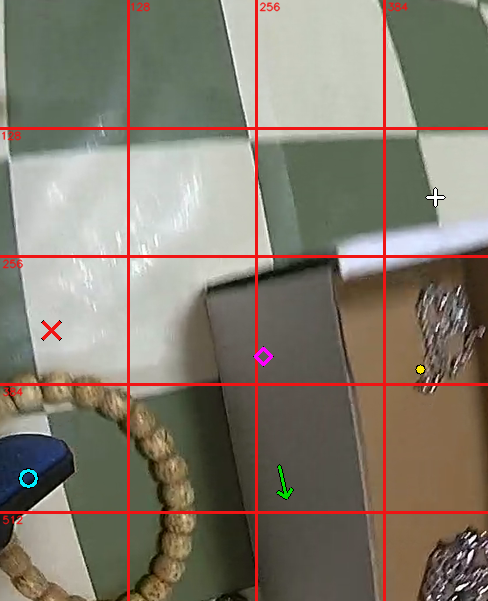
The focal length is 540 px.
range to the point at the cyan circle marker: 9.2 cm
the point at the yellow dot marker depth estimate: 19.3 cm
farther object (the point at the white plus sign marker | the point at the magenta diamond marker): the point at the white plus sign marker
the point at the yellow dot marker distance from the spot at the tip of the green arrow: 8.5 cm
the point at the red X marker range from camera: 14.3 cm
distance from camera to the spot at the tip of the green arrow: 13.2 cm
